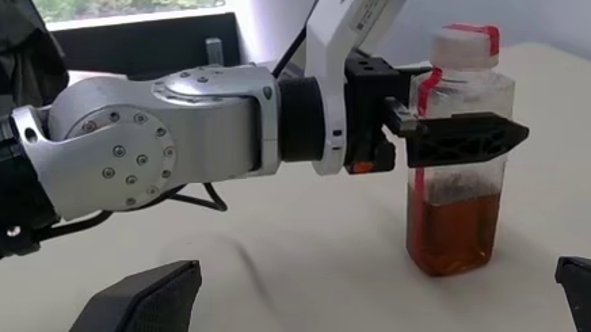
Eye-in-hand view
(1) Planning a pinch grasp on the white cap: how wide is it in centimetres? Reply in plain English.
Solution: From the image, the width of the white cap is estimated at 2.6 centimetres.
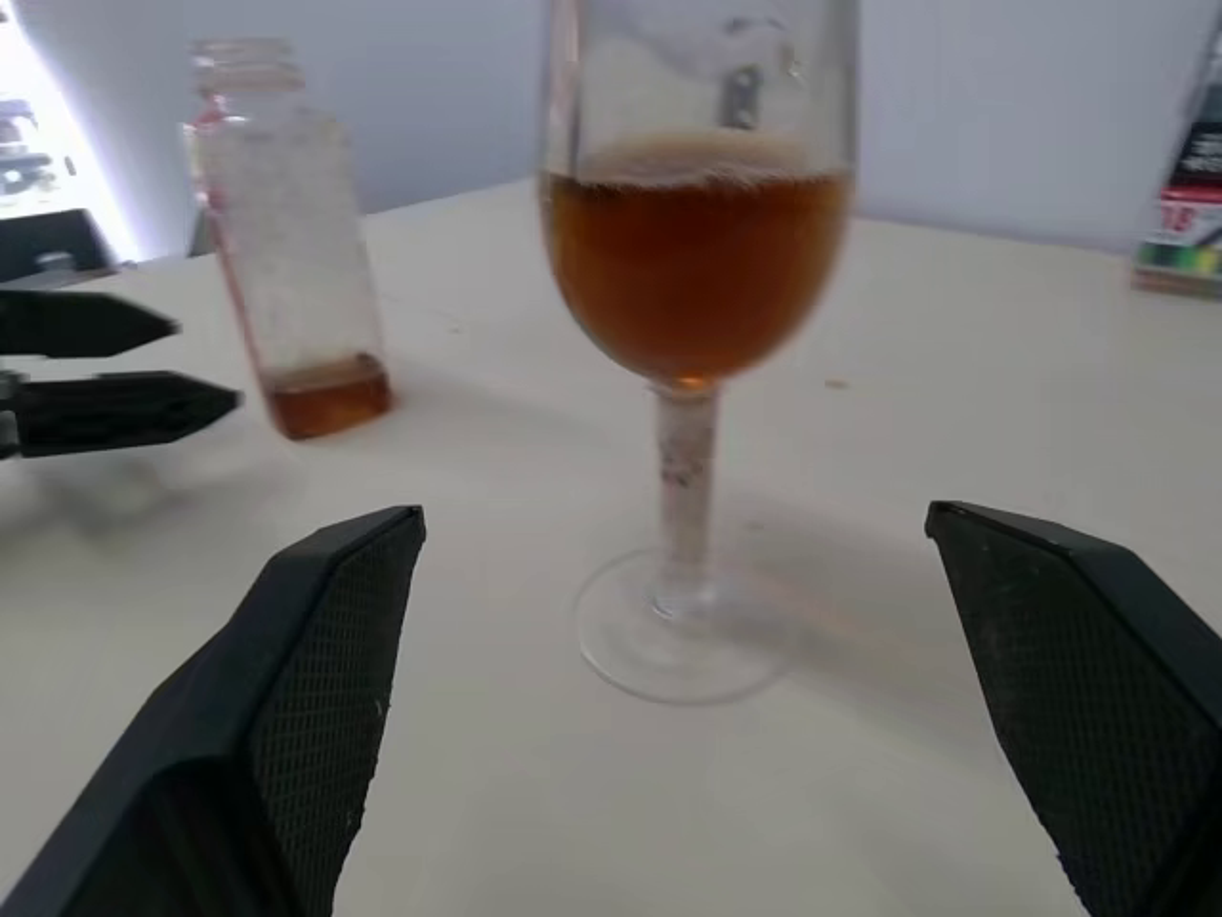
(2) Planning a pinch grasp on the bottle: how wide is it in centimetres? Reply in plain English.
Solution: From the image, the width of the bottle is estimated at 6.0 centimetres.
